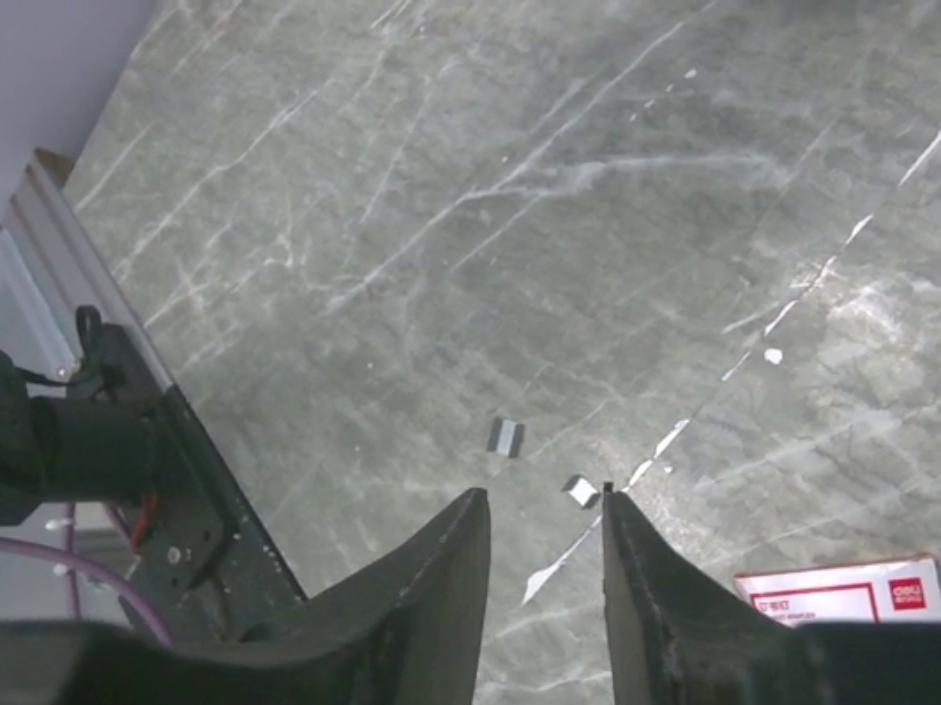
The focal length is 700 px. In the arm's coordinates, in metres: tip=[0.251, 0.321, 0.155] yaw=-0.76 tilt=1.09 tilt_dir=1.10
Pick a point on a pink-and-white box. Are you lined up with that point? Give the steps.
Pink-and-white box: at (887, 591)
Where the gripper would land if lowered straight down: (736, 512)
Error right in the picture ~ 0.053 m
Error up in the picture ~ -0.027 m
Picture right, in the arm's axes = (cos(yaw), sin(yaw)) = (cos(-0.76), sin(-0.76)) = (0.725, -0.689)
Picture up, in the arm's axes = (-sin(yaw), cos(yaw)) = (0.689, 0.725)
Move = error right * picture right + error up * picture up = 0.053 * (0.725, -0.689) + (-0.027) * (0.689, 0.725) = (0.020, -0.056) m
New position = tip + move = (0.251, 0.321) + (0.020, -0.056) = (0.271, 0.265) m
Length of the move = sqrt(0.020**2 + (-0.056)**2) = 0.059 m
Lined up (within 0.02 m)? 0.059 >= 0.02, so no
